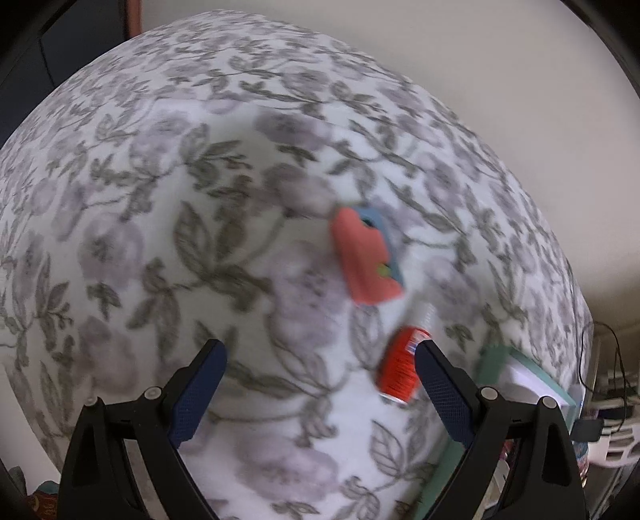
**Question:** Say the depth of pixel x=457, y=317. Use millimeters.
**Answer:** About 189 millimeters

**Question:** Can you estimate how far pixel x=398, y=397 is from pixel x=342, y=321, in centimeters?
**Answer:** About 6.6 centimeters

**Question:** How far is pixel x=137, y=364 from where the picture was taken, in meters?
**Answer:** About 0.124 meters

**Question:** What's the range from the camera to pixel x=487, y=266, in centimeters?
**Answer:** About 21.4 centimeters

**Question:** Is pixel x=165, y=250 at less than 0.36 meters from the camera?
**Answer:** Yep

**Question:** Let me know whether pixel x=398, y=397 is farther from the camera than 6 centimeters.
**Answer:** Yep

